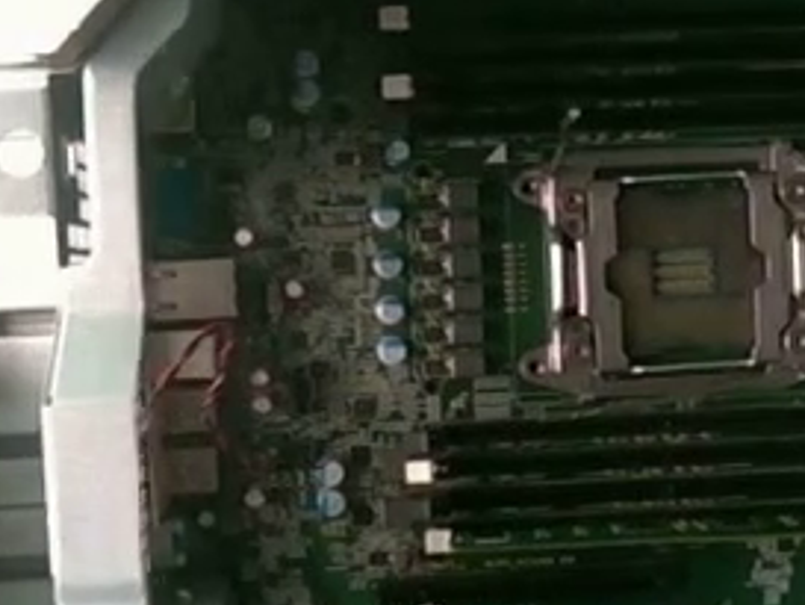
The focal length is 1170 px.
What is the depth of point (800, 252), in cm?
35.8
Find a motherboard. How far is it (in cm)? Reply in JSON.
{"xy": [635, 343], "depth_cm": 35.9}
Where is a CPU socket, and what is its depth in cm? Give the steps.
Pixel: (682, 252)
Edges: (674, 149), (682, 394)
Apparent size = √((682 - 674)² + (394 - 149)²) = 245 px
True size ≈ 7.6 cm
Depth = focal length · true size / apparent size = 1170 · 7.6 / 245 = 36.3 cm
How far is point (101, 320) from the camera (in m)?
0.22
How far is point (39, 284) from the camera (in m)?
0.38
